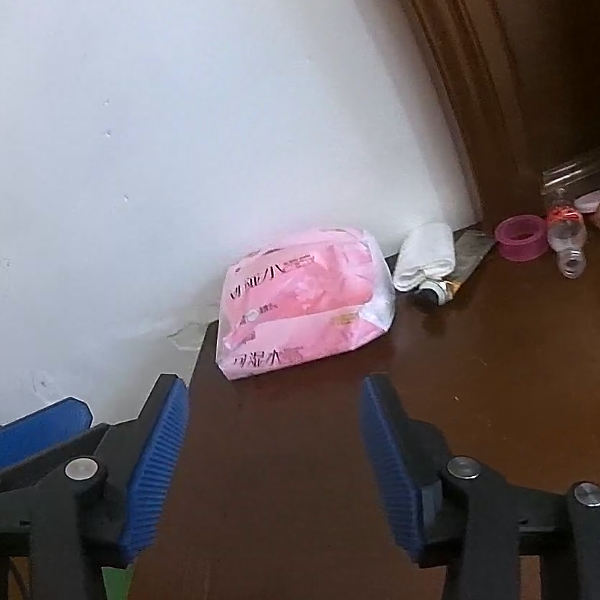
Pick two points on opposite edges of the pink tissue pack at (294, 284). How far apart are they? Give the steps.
Physical span ≈ 9.7 cm
Edges: (284, 239), (313, 361)
Span in the image = √((313 - 284)² + (361 - 239)²) = 125 px
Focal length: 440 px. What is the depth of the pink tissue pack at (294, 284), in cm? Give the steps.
Distance from the camera = focal length × physical span / span in the image = 440 × 9.7 / 125 = 34.1 cm
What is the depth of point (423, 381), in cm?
26.2
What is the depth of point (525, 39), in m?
0.265
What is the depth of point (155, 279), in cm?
43.5
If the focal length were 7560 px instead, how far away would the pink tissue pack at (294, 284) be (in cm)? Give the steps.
Distance from the camera = focal length × physical span / span in the image = 7560 × 9.7 / 125 = 586.7 cm
